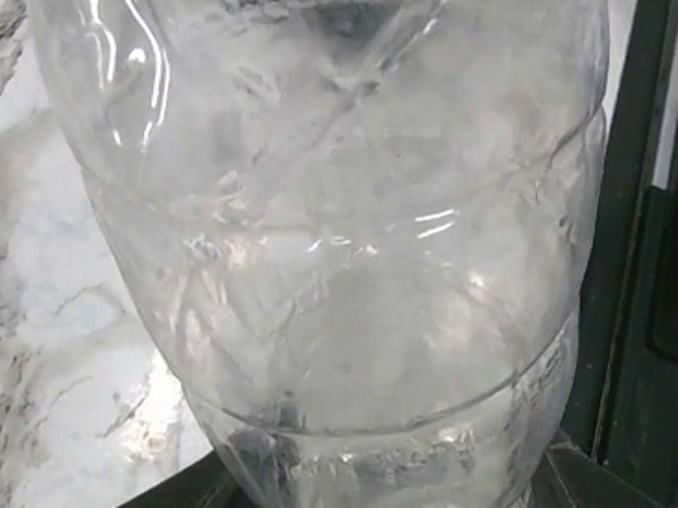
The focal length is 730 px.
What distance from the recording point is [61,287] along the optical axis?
34.6 centimetres

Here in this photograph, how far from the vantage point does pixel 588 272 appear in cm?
40.3

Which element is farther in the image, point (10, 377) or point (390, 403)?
point (10, 377)

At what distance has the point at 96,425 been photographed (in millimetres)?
323

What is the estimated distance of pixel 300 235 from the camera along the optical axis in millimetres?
96

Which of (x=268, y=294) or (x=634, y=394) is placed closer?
(x=268, y=294)

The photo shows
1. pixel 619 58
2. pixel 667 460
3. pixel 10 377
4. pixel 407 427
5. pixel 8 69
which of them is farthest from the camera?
pixel 619 58

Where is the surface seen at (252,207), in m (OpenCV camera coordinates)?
(-0.011, -0.006, 0.098)

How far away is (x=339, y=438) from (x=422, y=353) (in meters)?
0.01

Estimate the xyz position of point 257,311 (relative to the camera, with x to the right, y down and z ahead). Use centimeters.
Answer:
(-1.0, 0.7, 9.4)

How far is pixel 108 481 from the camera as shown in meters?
0.32

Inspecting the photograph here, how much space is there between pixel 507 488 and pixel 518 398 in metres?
0.01

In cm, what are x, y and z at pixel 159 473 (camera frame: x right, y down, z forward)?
(-7.7, 9.6, 31.9)

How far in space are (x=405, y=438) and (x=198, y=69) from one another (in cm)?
5.7

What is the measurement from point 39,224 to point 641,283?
0.32m

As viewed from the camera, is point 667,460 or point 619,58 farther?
point 619,58

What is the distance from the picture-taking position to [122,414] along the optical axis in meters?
0.33

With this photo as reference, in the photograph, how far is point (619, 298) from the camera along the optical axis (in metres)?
0.40

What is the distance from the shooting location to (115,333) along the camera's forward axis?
0.34 meters

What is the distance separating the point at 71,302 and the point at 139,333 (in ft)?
0.11

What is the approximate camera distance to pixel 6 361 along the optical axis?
329 millimetres

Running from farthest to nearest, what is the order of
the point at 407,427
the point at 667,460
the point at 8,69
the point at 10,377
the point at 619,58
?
the point at 619,58
the point at 8,69
the point at 667,460
the point at 10,377
the point at 407,427

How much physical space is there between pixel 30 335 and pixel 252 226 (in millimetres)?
270
